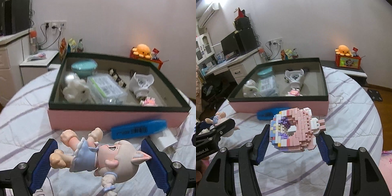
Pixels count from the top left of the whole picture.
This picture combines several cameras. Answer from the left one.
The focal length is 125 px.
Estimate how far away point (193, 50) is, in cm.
115.1
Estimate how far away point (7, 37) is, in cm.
68.8
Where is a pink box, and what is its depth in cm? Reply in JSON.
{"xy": [117, 117], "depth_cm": 19.9}
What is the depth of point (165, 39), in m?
1.132
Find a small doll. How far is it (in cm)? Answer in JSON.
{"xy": [101, 155], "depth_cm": 9.0}
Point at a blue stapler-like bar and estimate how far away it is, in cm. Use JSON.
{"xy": [139, 129], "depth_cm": 20.1}
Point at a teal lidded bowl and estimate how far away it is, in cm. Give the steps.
Pixel: (84, 66)
Endpoints: (73, 72), (97, 64)
Apparent span = sqrt((97 - 73)^2 + (72 - 64)^2) = 25 px
Real span: about 6.8 cm
Distance = focal length * real span / apparent span = 125 * 6.8 / 25 = 34.0 cm
